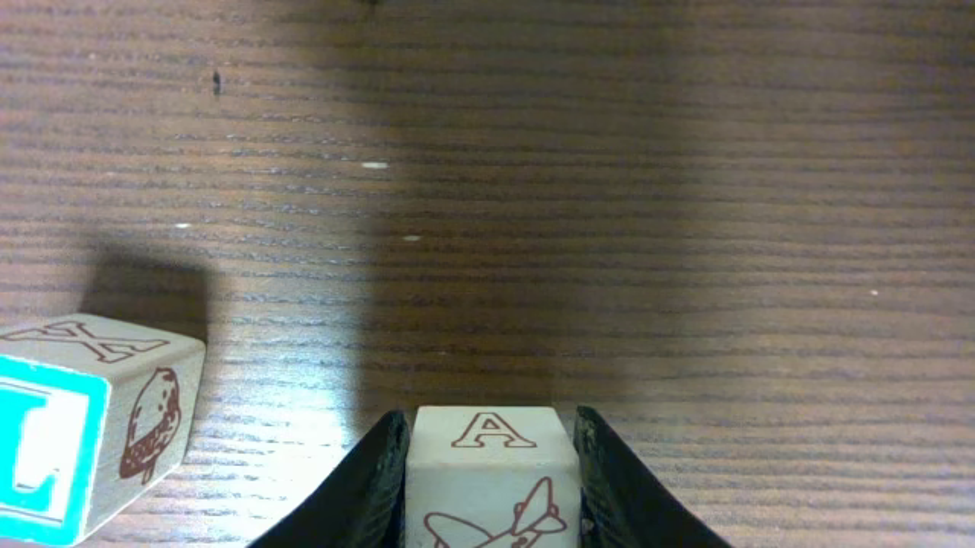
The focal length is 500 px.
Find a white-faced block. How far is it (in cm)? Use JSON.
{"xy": [492, 458], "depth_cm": 7.9}
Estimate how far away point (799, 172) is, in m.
0.111
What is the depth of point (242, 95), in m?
0.107
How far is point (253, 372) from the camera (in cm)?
11.0
